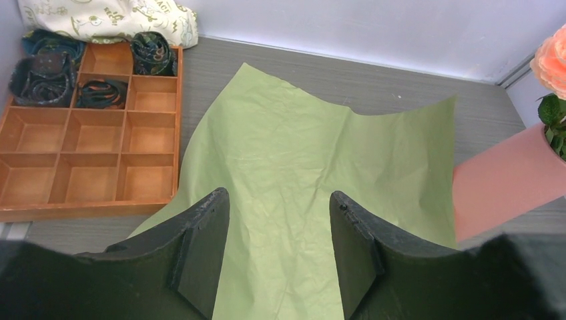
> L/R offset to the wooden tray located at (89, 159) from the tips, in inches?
left by 12.2 inches
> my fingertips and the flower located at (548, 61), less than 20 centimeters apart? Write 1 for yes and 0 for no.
0
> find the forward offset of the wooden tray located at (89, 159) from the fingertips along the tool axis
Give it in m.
0.216 meters
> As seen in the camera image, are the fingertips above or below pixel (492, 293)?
above
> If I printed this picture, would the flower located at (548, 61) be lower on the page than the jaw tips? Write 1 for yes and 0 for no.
0
